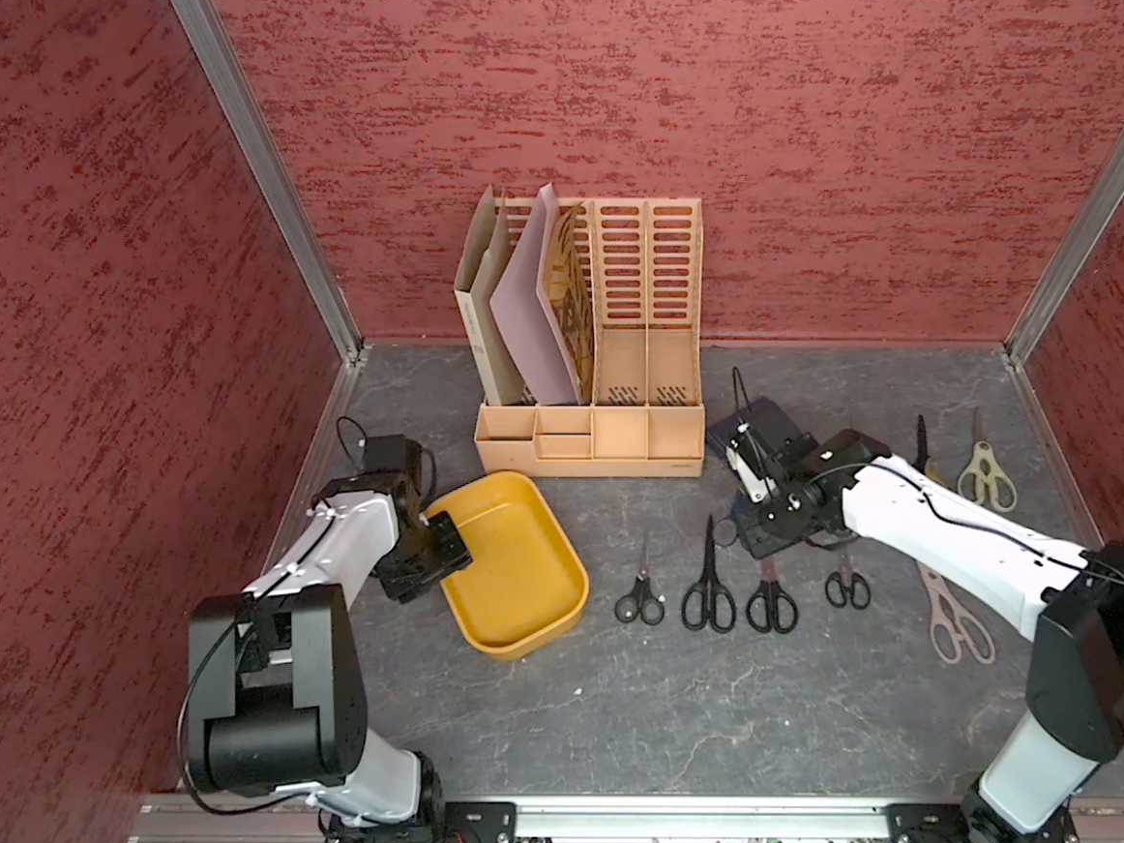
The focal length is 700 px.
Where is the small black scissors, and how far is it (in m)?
(639, 604), 0.929 m
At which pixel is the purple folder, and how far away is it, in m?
(517, 304), 0.957 m
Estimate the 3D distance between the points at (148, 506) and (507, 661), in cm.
44.3
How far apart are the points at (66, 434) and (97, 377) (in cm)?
6.6
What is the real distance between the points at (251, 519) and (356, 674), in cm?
61.2
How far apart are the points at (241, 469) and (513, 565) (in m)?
0.389
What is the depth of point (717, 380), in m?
1.192
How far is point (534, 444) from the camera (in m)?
0.992
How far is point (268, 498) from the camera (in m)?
1.029
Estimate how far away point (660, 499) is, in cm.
104.1
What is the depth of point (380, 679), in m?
0.866
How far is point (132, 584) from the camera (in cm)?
75.5
